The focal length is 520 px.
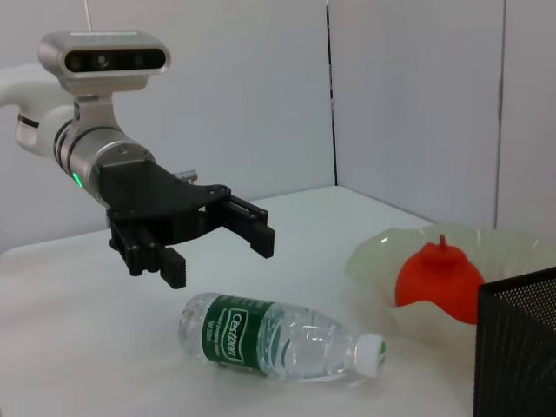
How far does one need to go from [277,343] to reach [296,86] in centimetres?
62.0

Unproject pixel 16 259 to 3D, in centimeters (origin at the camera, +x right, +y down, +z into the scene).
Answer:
(-39.2, 7.3, 77.9)

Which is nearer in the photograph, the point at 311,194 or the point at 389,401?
the point at 389,401

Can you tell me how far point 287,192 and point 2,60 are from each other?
0.512 meters

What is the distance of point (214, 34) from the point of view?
0.871m

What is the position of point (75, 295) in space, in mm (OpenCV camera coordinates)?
(-252, 104, 640)

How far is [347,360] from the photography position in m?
0.419

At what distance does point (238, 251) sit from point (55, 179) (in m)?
0.329

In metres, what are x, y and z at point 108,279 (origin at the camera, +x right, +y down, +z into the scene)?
(-0.227, 0.090, 0.683)

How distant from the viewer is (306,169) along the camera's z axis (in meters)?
1.005

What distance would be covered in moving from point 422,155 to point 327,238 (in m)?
0.187

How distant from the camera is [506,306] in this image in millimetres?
320

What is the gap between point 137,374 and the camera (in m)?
0.472

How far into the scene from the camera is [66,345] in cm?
53.3

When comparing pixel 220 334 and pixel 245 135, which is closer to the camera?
pixel 220 334

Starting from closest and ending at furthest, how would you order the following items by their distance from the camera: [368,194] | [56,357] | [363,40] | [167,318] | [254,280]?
[56,357], [167,318], [254,280], [363,40], [368,194]

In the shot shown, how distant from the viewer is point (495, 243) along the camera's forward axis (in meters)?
0.585

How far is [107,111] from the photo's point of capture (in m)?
0.414

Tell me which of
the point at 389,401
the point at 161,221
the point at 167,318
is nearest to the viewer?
the point at 161,221

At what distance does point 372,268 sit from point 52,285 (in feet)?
1.338

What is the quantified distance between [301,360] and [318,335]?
2.4cm

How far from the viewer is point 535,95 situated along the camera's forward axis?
57.7 centimetres
